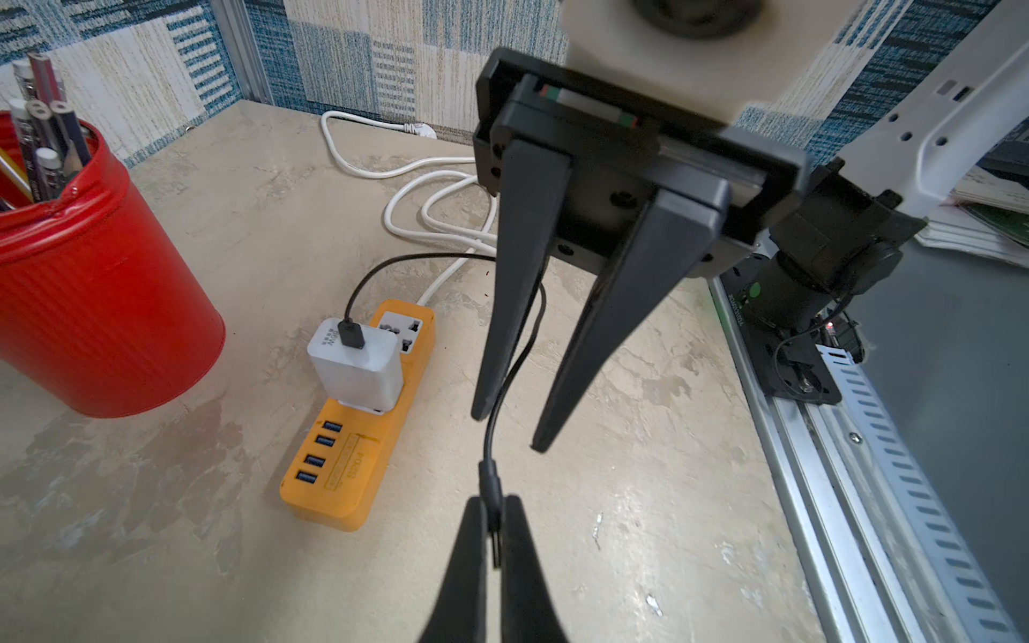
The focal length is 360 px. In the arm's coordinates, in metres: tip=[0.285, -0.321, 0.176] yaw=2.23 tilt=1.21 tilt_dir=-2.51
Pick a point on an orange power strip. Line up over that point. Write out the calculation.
Orange power strip: at (337, 470)
Spot straight below the gripper: (477, 596)
Offset right in the picture ≈ -0.089 m
Offset up in the picture ≈ 0.056 m
Picture right, in the arm's axes = (cos(yaw), sin(yaw)) = (cos(2.23), sin(2.23)) = (-0.612, 0.790)
Picture up, in the arm's axes = (-sin(yaw), cos(yaw)) = (-0.790, -0.612)
Move = offset right · picture right + offset up · picture up = -0.089 · (-0.612, 0.790) + 0.056 · (-0.790, -0.612) = (0.010, -0.105) m
Target = tip + move = (0.285, -0.321) + (0.010, -0.105) = (0.295, -0.426) m
Distance to move = √(0.010² + (-0.105)²) = 0.105 m
Lined up before the move (within 0.02 m)? 0.105 ≥ 0.02, so no
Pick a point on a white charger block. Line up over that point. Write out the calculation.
White charger block: at (359, 373)
Spot straight below the gripper: (477, 596)
Offset right in the picture ≈ -0.078 m
Offset up in the picture ≈ 0.096 m
Picture right, in the arm's axes = (cos(yaw), sin(yaw)) = (cos(2.23), sin(2.23)) = (-0.612, 0.790)
Picture up, in the arm's axes = (-sin(yaw), cos(yaw)) = (-0.790, -0.612)
Move = offset right · picture right + offset up · picture up = -0.078 · (-0.612, 0.790) + 0.096 · (-0.790, -0.612) = (-0.028, -0.120) m
Target = tip + move = (0.285, -0.321) + (-0.028, -0.120) = (0.257, -0.441) m
Distance to move = √((-0.028)² + (-0.120)²) = 0.123 m
Lined up before the move (within 0.02 m)? 0.123 ≥ 0.02, so no
